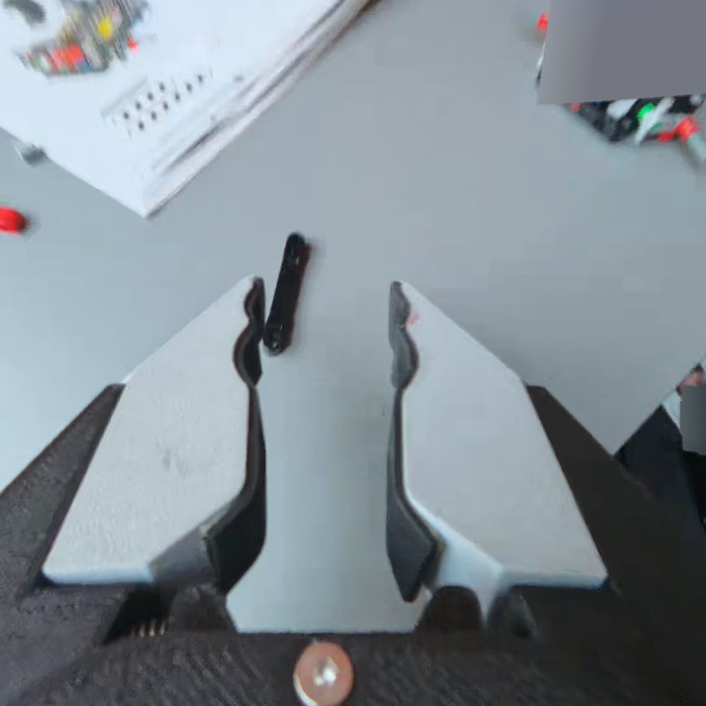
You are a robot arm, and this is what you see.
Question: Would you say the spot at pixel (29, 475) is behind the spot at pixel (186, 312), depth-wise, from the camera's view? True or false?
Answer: false

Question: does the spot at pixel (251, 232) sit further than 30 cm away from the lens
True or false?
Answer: false

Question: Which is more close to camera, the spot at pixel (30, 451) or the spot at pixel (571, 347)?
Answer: The spot at pixel (30, 451) sits closer.

